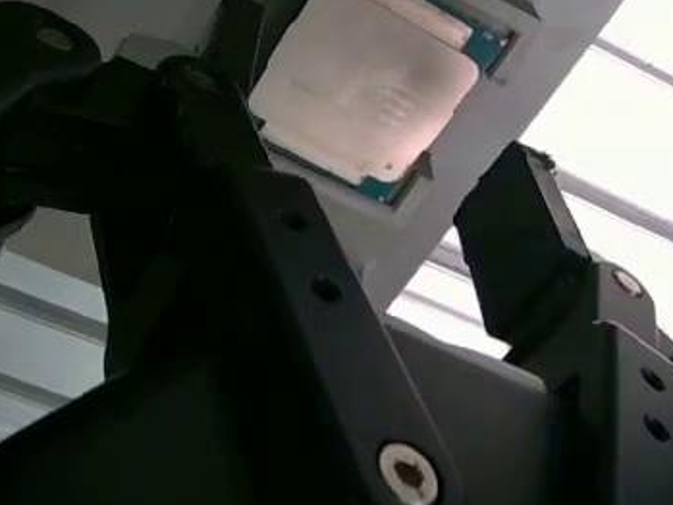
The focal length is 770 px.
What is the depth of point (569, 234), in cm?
12.5
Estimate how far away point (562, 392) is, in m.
0.093
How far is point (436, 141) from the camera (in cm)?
19.8
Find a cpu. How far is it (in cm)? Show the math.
Pixel: (367, 87)
Opposite edges: (285, 33), (443, 129)
Size in pixels = sqrt((443 - 285)^2 + (129 - 33)^2) = 185 px
Physical size: about 4.3 cm
Depth = focal length * physical size / size in pixels = 770 * 4.3 / 185 = 17.9 cm
